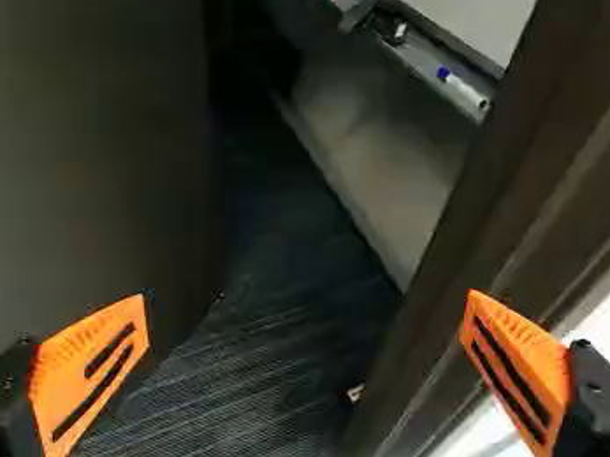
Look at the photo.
**Question:** depth from camera for the surface at (428, 310)
Report lengths in metres. Answer in JSON.
**Answer:** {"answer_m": 0.487}

**Question:** depth from camera for the surface at (259, 253)
Report lengths in metres. Answer in JSON.
**Answer:** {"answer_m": 1.317}

**Question:** depth from camera for the surface at (320, 419)
Report lengths in metres. Answer in JSON.
**Answer:** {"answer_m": 1.017}

**Question:** depth from camera for the surface at (447, 152)
Report lengths in metres. Answer in JSON.
**Answer:** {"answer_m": 1.031}

**Question:** depth from camera for the surface at (514, 145)
Report lengths in metres. Answer in JSON.
**Answer:** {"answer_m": 0.320}

**Question:** depth from camera for the surface at (456, 65)
Report lengths in metres. Answer in JSON.
**Answer:** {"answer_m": 0.754}

